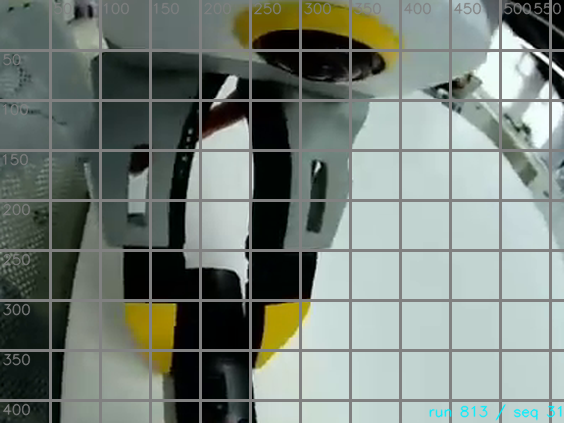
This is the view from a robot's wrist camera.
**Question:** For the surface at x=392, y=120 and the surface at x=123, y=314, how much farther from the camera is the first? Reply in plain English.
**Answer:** From the viewpoint, the surface at x=392, y=120 is farther than the surface at x=123, y=314 by approximately 33.5 centimetres.

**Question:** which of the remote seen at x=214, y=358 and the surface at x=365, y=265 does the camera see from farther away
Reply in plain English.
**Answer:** Comparing how far the remote seen at x=214, y=358 and the surface at x=365, y=265 are from the camera, the farther is the surface at x=365, y=265.

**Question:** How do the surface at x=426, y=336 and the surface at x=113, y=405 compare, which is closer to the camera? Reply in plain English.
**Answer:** Of the surface at x=426, y=336 and the surface at x=113, y=405, the one in front from the camera's view is the surface at x=113, y=405.

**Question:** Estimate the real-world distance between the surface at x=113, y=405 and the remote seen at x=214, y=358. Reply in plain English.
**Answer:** The direct distance between the surface at x=113, y=405 and the remote seen at x=214, y=358 works out to 5.7 centimetres.

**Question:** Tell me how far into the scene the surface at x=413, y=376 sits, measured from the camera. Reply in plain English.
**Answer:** Measured from the camera, the surface at x=413, y=376 is 17.9 centimetres away.

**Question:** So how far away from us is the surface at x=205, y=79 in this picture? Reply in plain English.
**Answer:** The distance between the lens and the surface at x=205, y=79 is 8.7 centimetres.

